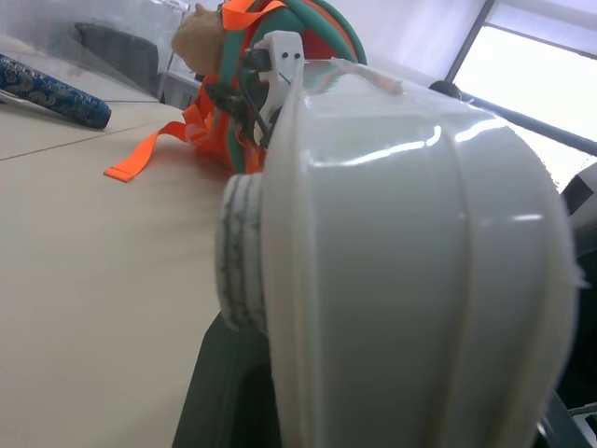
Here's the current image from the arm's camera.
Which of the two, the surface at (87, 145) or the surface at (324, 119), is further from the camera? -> As for the surface at (87, 145) and the surface at (324, 119), the farther away is the surface at (87, 145).
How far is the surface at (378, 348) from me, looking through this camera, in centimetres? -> The surface at (378, 348) has a depth from the camera of 5 centimeters.
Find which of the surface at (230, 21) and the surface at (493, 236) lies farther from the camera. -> Measured from the camera, the farther of the surface at (230, 21) and the surface at (493, 236) is the surface at (230, 21).
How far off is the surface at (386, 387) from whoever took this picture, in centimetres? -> The image puts the surface at (386, 387) at a depth of 5 centimeters.
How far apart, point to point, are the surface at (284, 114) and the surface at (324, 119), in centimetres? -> The straight-line distance between the surface at (284, 114) and the surface at (324, 119) is 1 centimeter.
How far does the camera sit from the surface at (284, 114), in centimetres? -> The estimated depth of the surface at (284, 114) from the camera is 7 centimeters.
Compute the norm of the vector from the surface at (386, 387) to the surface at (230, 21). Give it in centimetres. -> Taking depth into account, the surface at (386, 387) and the surface at (230, 21) are 45 centimeters apart.
